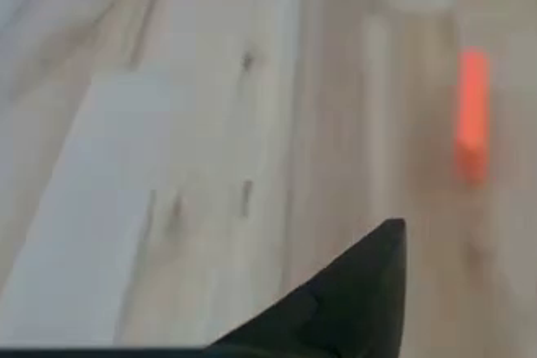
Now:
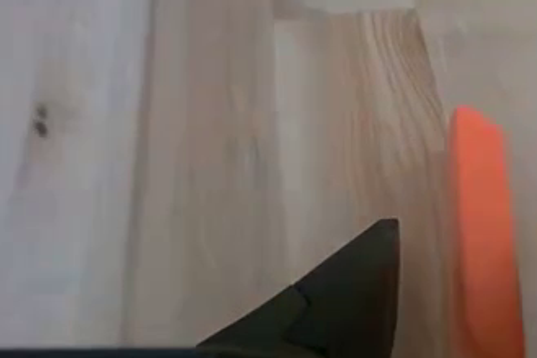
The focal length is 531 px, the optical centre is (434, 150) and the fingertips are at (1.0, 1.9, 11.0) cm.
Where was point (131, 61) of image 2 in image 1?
[291, 33]
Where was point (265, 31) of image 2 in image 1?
[365, 21]
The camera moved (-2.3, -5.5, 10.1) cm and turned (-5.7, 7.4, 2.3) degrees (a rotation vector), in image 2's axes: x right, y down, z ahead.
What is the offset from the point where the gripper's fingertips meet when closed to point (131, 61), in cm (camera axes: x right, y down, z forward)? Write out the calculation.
Match in image 1: (291, 33)
Lens distortion: small
Corrected for the turn = (291, 33) rotated by (5.7, -7.4, -2.3) degrees = (203, -23)
Disparity in y = -23 - 61 = -84 px
Pixels from centre = -23 - 150 = -173 px
Depth = (focal length × move down - pixels from centre × move ahead) / disparity = (531 × (-5.5) - (-173) × 10.1) / (-84) = (-2920.5 - (-1747.3)) / (-84) = -1173.2 / (-84) = 14.0 cm
Right of the camera = (x - centre x) × depth / focal length = (131 - 434) × 14.0 / 531 = -8.0 cm
Down from the camera = (y - centre y) × depth / focal length = (61 - 150) × 14.0 / 531 = -2.3 cm
Offset = (right, down, depth) - fingertips = (-8.0, -2.3, 14.0) - (1.0, 1.9, 11.0) = (-9.0, -4.2, 3.0) cm
Between the fingers? no
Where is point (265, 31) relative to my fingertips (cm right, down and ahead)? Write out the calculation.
Match in image 1: (365, 21)
Lens distortion: small
Corrected for the turn = (365, 21) rotated by (5.7, -7.4, -2.3) degrees = (284, -36)
Disparity in y = -36 - 31 = -67 px
Pixels from centre = -36 - 150 = -186 px
Depth = (focal length × move down - pixels from centre × move ahead) / disparity = (531 × (-5.5) - (-186) × 10.1) / (-67) = (-2920.5 - (-1878.6)) / (-67) = -1041.9 / (-67) = 15.6 cm
Right of the camera = (x - centre x) × depth / focal length = (265 - 434) × 15.6 / 531 = -5.0 cm
Down from the camera = (y - centre y) × depth / focal length = (31 - 150) × 15.6 / 531 = -3.5 cm
Offset = (right, down, depth) - fingertips = (-5.0, -3.5, 15.6) - (1.0, 1.9, 11.0) = (-6.0, -5.4, 4.6) cm
Between the fingers? no
